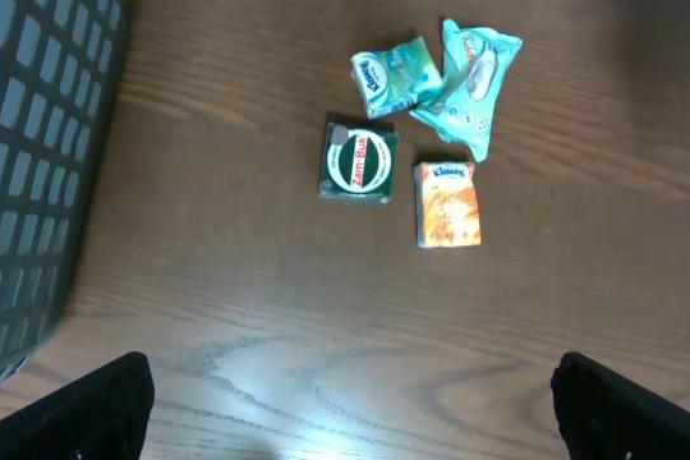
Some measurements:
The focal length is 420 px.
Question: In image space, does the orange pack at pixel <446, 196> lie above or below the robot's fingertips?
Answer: Above.

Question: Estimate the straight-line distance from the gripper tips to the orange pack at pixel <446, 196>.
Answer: 28.2cm.

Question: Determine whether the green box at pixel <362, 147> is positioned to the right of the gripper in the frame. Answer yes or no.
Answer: Yes.

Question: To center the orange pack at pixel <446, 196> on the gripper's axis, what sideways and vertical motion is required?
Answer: 8.3cm right, 5.8cm down.

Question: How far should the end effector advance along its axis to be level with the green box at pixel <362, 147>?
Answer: 28.6cm.

